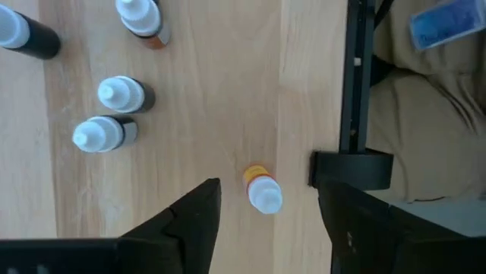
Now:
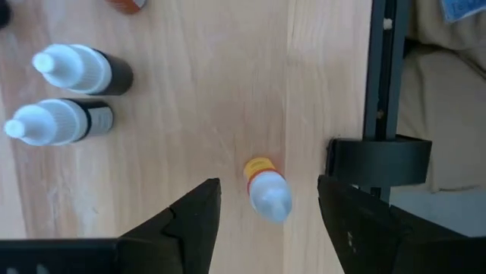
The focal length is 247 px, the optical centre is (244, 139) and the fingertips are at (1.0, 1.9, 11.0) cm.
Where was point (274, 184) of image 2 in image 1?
[268, 185]
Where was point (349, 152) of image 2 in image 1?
[328, 163]
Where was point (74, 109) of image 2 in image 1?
[115, 125]
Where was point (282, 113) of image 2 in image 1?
[275, 130]
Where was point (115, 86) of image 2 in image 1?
[144, 106]
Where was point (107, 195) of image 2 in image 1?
[128, 194]
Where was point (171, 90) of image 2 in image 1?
[185, 109]
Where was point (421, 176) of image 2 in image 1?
[385, 183]
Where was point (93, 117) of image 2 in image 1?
[126, 130]
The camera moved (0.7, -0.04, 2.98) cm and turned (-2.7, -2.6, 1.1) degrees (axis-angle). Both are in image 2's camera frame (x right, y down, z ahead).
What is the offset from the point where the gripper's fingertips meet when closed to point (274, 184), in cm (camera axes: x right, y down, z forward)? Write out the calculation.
Same point in image 1: (268, 185)
Lens distortion: small
Corrected for the turn = (268, 185) rotated by (2.7, 2.6, -1.1) degrees = (280, 173)
Parallax in y = 173 - 184 = -11 px
Pixels from centre = 173 - 139 = 34 px
Depth = (focal length * move down - pixels from centre * move ahead) / parallax = (247 * (-0.04) - 34 * 2.98) / (-11) = (-9.88 - 101.32) / (-11) = -111.2 / (-11) = 10.1 cm
Right of the camera = (x - centre x) * depth / focal length = (274 - 244) * 10.1 / 247 = 1.2 cm
Down from the camera = (y - centre y) * depth / focal length = (184 - 139) * 10.1 / 247 = 1.8 cm
From the fingertips = (right, down, depth) - fingertips = (1.2, 1.8, 10.1) - (1.0, 1.9, 11.0) = (0.2, -0.1, -0.9) cm
Between the fingers? yes
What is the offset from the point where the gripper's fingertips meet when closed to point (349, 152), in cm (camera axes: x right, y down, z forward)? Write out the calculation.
Same point in image 1: (328, 163)
Lens distortion: small
Corrected for the turn = (328, 163) rotated by (2.7, 2.6, -1.1) degrees = (341, 150)
Parallax in x = 341 - 349 = -8 px, too small to triangulate
Estimated depth ≈ 13.1 cm
Right of the camera = (x - centre x) * depth / focal length = (349 - 244) * 13.1 / 247 = 5.6 cm
Down from the camera = (y - centre y) * depth / focal length = (152 - 139) * 13.1 / 247 = 0.7 cm
From the fingertips = (right, down, depth) - fingertips = (5.6, 0.7, 13.1) - (1.0, 1.9, 11.0) = (4.6, -1.2, 2.1) cm
Between the fingers? no
